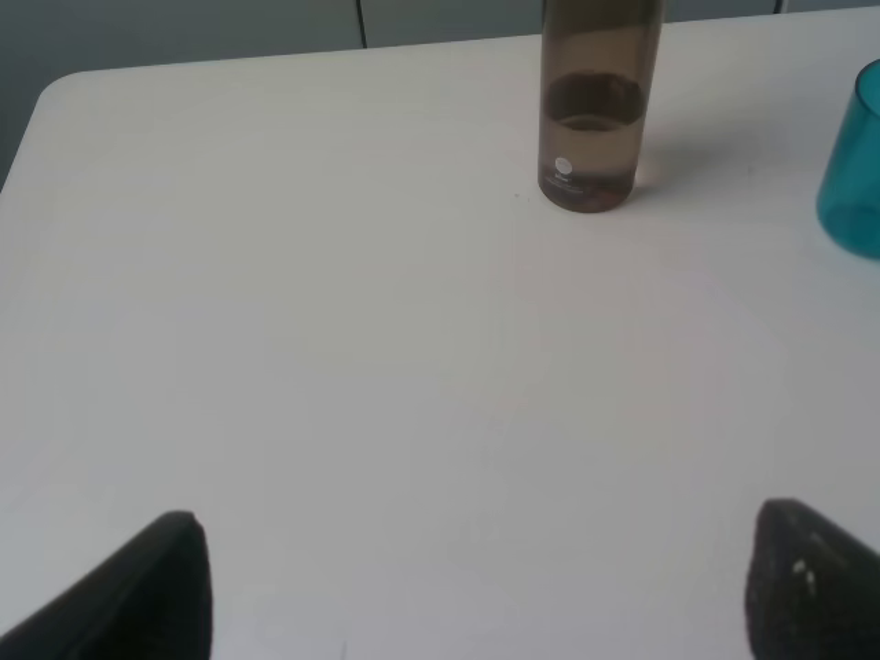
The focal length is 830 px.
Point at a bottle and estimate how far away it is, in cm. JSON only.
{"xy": [600, 41], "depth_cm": 42.0}
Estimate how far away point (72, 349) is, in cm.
45.5
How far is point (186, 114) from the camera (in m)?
0.59
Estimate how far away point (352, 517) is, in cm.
38.3
